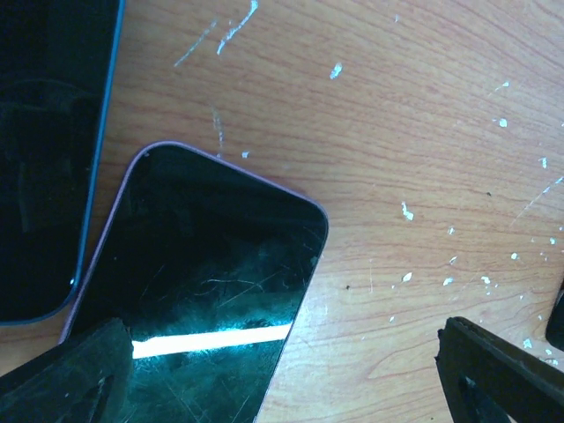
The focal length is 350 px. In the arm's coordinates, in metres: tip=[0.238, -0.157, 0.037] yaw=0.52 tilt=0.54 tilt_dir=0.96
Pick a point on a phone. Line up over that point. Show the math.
Phone: pixel (208, 251)
Where the gripper would land: (249, 303)
Offset right in the picture ≈ -0.013 m
Offset up in the picture ≈ 0.020 m
Picture right, in the arm's axes = (cos(yaw), sin(yaw)) = (cos(0.52), sin(0.52)) = (0.868, 0.497)
Picture up, in the arm's axes = (-sin(yaw), cos(yaw)) = (-0.497, 0.868)
Move = offset right × picture right + offset up × picture up = -0.013 × (0.868, 0.497) + 0.020 × (-0.497, 0.868) = (-0.021, 0.011) m
New position = tip + move = (0.238, -0.157) + (-0.021, 0.011) = (0.217, -0.146) m
Length of the move = √((-0.021)² + 0.011²) = 0.024 m
Lined up before moving (within 0.02 m)? 0.024 ≥ 0.02, so no
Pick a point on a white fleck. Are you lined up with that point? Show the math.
White fleck: pixel (232, 33)
Where the gripper would land: (249, 303)
Offset right in the picture ≈ -0.001 m
Offset up in the picture ≈ 0.085 m
Picture right, in the arm's axes = (cos(yaw), sin(yaw)) = (cos(0.52), sin(0.52)) = (0.868, 0.497)
Picture up, in the arm's axes = (-sin(yaw), cos(yaw)) = (-0.497, 0.868)
Move = offset right × picture right + offset up × picture up = -0.001 × (0.868, 0.497) + 0.085 × (-0.497, 0.868) = (-0.043, 0.073) m
New position = tip + move = (0.238, -0.157) + (-0.043, 0.073) = (0.195, -0.084) m
Length of the move = √((-0.043)² + 0.073²) = 0.085 m
Lined up (within 0.02 m)? 0.085 ≥ 0.02, so no
